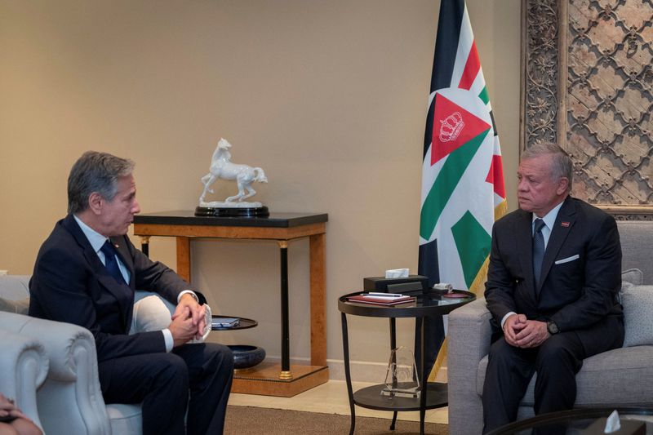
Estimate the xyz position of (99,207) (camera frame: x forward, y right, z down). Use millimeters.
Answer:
(2947, -755, -33)

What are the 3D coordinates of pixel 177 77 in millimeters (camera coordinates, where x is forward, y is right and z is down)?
(5203, -873, -818)

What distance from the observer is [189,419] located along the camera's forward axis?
3.09 metres

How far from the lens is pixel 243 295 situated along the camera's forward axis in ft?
16.9

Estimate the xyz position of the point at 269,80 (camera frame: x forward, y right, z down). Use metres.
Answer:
(5.01, -0.32, -0.77)

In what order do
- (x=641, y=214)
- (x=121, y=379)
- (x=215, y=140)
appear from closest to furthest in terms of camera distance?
(x=121, y=379) < (x=641, y=214) < (x=215, y=140)

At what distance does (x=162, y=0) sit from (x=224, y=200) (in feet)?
4.06

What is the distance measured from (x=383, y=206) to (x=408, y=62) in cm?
78

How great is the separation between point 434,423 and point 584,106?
1679mm

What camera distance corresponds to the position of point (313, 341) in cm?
496

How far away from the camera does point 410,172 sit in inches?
187

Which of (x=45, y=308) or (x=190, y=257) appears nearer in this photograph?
(x=45, y=308)

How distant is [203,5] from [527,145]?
204 cm

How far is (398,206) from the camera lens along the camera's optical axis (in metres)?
4.78

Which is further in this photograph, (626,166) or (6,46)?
(6,46)

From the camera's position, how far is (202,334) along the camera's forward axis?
10.2 ft

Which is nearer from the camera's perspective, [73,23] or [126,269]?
[126,269]

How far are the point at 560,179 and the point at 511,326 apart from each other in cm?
60

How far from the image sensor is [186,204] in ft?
17.2

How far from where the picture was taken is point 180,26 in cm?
518

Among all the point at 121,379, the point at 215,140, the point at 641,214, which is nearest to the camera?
the point at 121,379

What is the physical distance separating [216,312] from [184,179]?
81 centimetres

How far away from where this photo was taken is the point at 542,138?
4.38m
